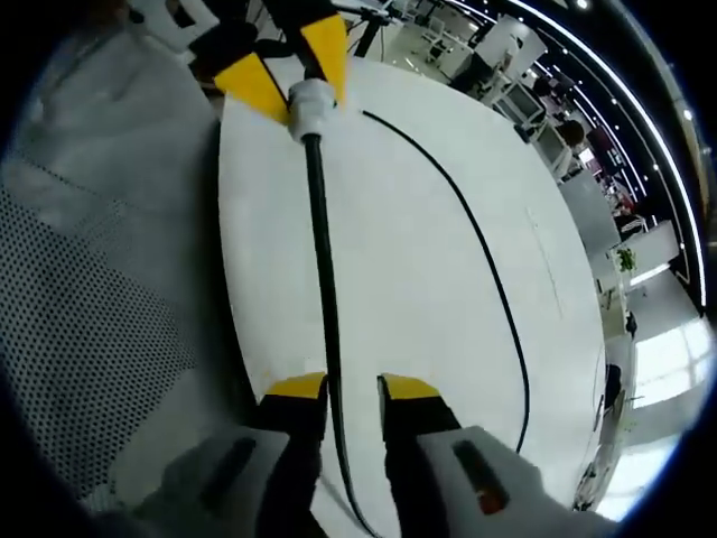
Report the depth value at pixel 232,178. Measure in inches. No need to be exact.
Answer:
Around 8 inches
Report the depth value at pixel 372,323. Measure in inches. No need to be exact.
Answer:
Around 8 inches
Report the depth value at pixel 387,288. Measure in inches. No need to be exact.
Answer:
Around 9 inches
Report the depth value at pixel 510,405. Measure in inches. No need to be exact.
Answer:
Around 10 inches
